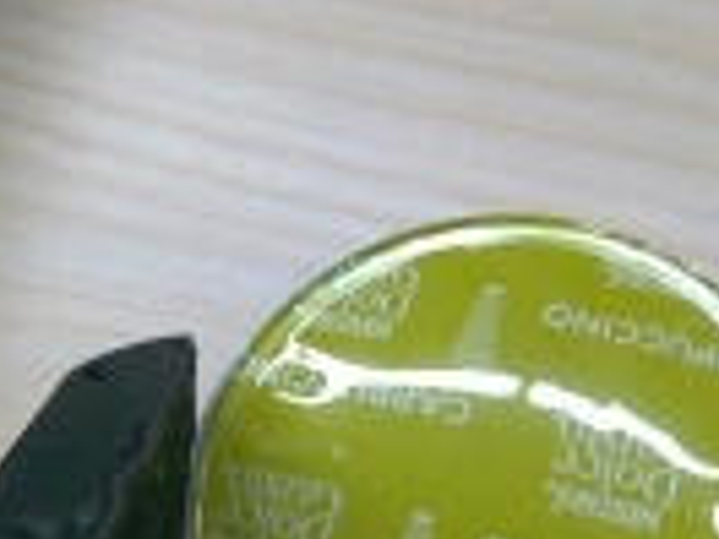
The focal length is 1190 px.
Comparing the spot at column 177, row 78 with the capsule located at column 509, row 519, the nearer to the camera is the capsule located at column 509, row 519.
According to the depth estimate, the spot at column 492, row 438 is 8.3 cm from the camera.
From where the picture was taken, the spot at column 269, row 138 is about 19.0 cm away.
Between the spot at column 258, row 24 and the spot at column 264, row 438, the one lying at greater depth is the spot at column 258, row 24.
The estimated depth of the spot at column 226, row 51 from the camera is 19.9 cm.
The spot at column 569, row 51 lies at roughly 19.3 cm from the camera.
